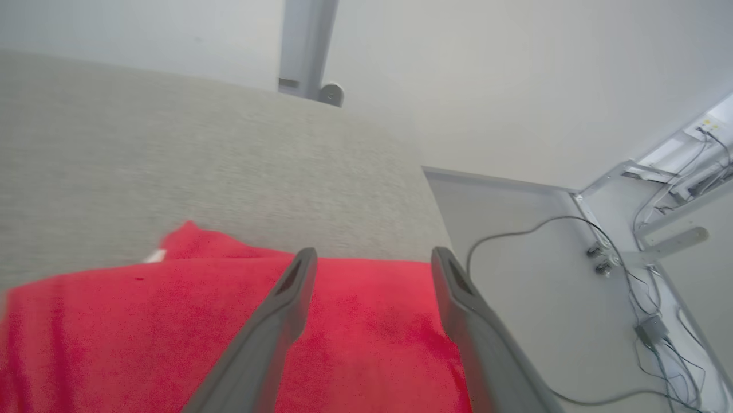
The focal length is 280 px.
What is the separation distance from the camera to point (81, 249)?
162mm

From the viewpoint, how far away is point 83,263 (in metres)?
0.158

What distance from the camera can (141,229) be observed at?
0.182 meters

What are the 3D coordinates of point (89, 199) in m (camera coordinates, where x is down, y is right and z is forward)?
(-0.004, -0.188, 0.182)

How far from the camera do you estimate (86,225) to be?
171 mm

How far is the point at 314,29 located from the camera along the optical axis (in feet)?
1.397

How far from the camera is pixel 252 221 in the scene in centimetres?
21.1

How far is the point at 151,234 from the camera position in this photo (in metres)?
0.183

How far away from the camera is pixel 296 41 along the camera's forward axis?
429 mm

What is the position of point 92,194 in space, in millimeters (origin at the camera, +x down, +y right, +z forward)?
(-8, -188, 185)

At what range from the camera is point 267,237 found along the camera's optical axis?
0.681 ft
